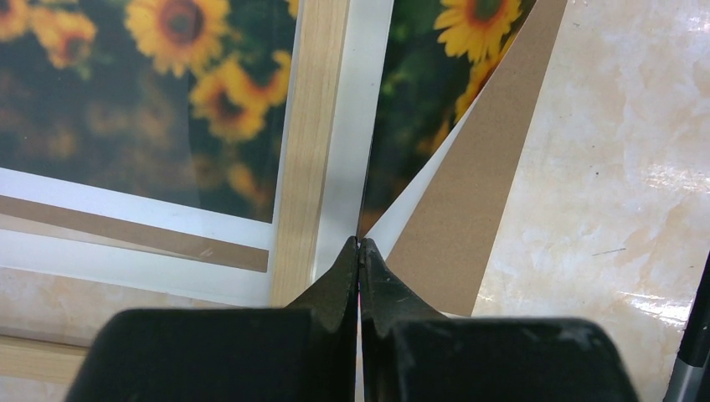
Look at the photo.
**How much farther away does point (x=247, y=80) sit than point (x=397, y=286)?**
around 10.2 cm

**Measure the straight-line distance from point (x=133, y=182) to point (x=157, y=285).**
around 6.5 cm

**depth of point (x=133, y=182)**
around 21.2 cm

